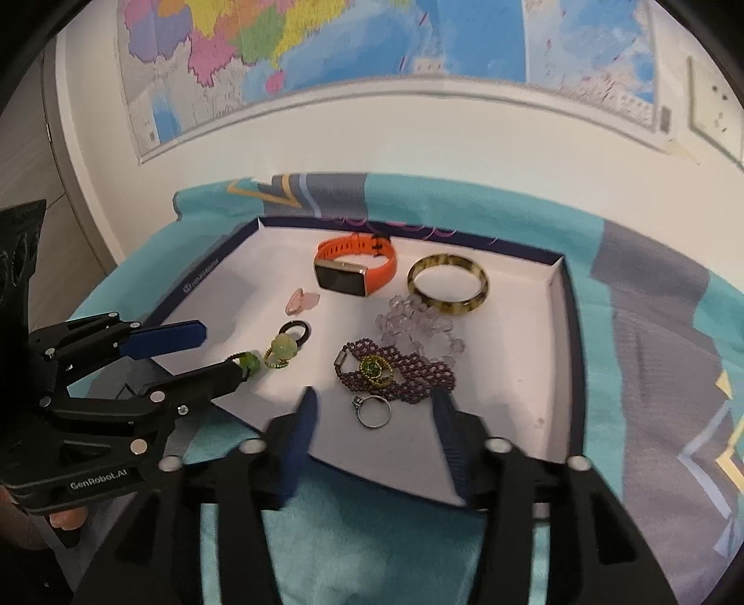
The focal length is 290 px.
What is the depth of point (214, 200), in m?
0.393
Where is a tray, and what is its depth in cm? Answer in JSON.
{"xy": [520, 368], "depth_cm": 15.6}
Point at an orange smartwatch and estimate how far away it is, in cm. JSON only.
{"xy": [347, 278], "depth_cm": 20.4}
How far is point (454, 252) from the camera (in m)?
0.219
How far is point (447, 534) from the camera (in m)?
0.101
